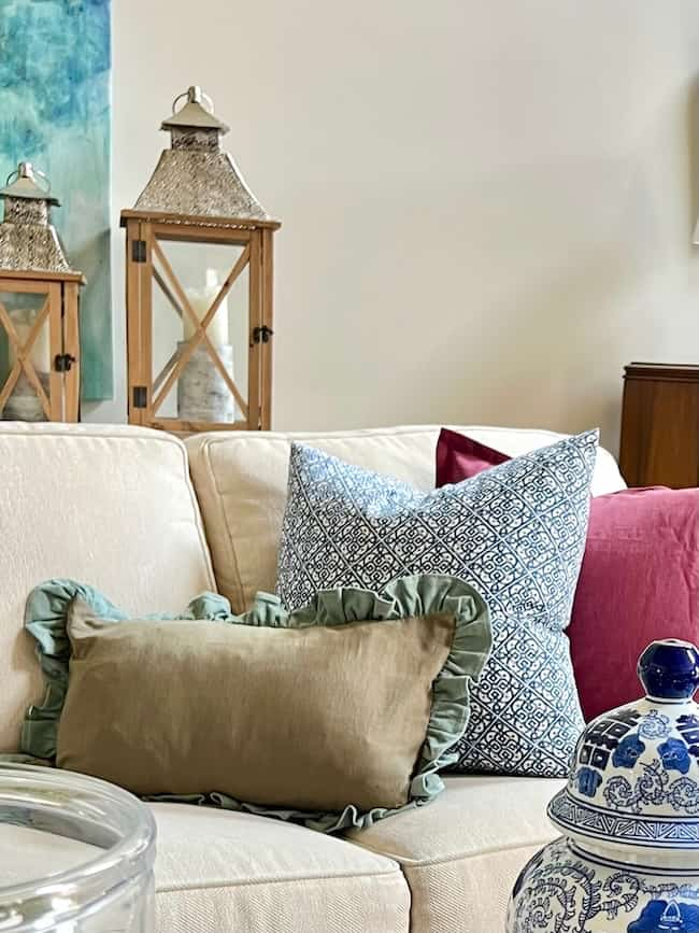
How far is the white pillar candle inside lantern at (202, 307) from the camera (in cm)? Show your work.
Edges: (213, 268), (214, 346)
Real size ≈ 11.5 cm
Size in the image = √((214 - 213)² + (346 - 268)²) = 78 px
Focal length ≈ 2540 px
Distance = focal length · real size / size in the image = 2540 · 11.5 / 78 = 374.5 cm
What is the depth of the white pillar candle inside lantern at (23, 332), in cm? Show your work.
Edges: (37, 311), (37, 371)
Real size ≈ 8.9 cm
Size in the image = 371 - 311 = 60 px
Distance = focal length · real size / size in the image = 2540 · 8.9 / 60 = 376.8 cm
